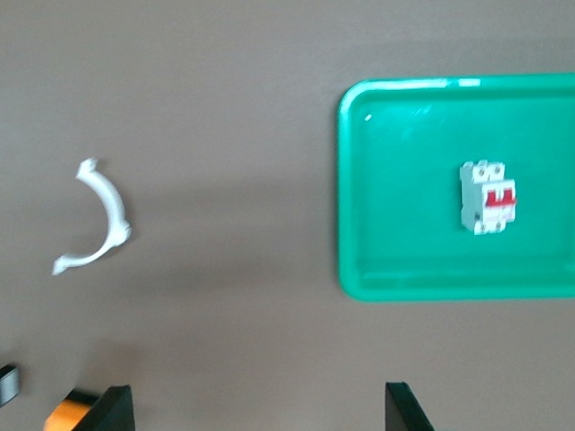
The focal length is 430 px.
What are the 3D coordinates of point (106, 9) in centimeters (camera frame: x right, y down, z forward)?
(-20.7, -23.5, 49.7)

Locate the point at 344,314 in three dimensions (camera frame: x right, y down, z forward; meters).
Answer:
(0.075, 0.131, 0.564)

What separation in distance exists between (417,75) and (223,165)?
0.826ft

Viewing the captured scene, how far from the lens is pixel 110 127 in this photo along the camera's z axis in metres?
0.523

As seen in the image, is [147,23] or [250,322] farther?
[250,322]

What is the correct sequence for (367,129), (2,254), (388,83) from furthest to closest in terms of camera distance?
(2,254) > (367,129) > (388,83)

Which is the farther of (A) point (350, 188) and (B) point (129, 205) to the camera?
(B) point (129, 205)

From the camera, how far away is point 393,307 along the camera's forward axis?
1.837 feet

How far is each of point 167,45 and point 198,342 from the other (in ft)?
1.239

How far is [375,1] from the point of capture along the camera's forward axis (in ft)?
1.605

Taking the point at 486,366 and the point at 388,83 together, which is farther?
the point at 486,366

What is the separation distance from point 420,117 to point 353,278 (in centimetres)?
20.8

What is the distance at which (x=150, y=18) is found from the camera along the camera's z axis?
19.61 inches

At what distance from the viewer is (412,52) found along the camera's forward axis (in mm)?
499

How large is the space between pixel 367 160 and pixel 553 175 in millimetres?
228

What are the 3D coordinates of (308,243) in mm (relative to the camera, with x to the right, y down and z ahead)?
(27, 36, 546)

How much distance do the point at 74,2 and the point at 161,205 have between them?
0.249 metres

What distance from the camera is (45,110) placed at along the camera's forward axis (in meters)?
0.521

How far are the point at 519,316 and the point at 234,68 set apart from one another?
18.94 inches

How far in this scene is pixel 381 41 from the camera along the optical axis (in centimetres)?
49.7

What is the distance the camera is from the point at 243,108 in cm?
51.5

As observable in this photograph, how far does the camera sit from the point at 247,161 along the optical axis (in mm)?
528

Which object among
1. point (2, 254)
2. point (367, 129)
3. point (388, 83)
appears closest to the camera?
point (388, 83)
